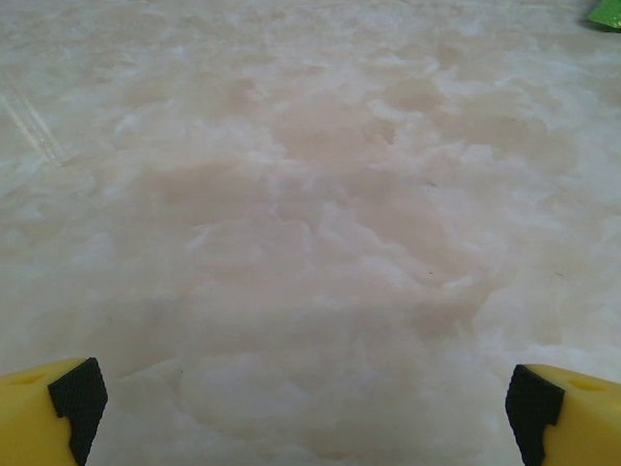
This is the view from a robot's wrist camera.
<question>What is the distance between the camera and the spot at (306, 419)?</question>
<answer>About 0.144m.</answer>
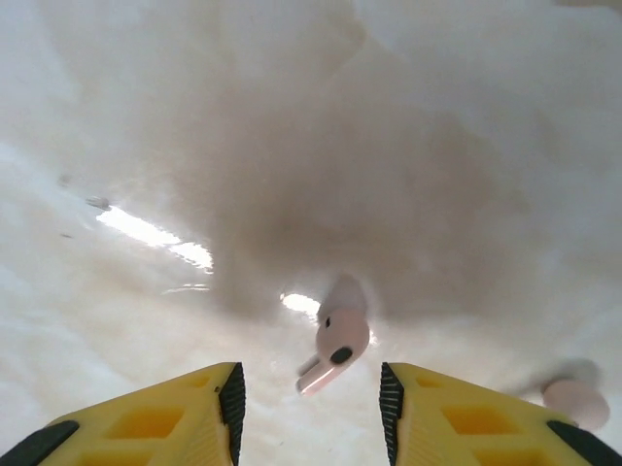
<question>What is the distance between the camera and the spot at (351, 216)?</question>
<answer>About 0.097m.</answer>
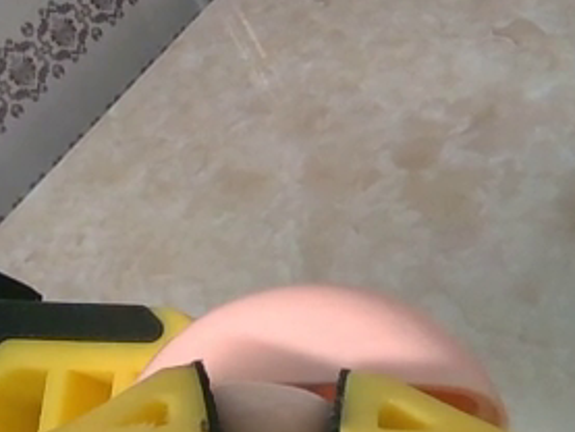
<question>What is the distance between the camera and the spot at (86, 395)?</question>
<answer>About 0.126m.</answer>
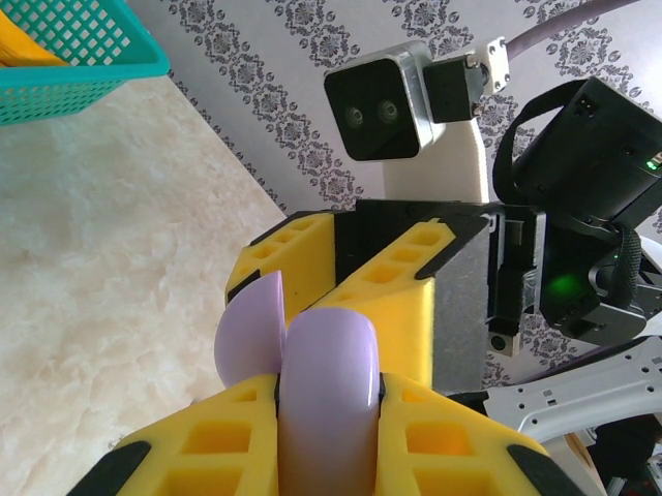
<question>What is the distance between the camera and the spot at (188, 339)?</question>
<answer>About 0.380m.</answer>
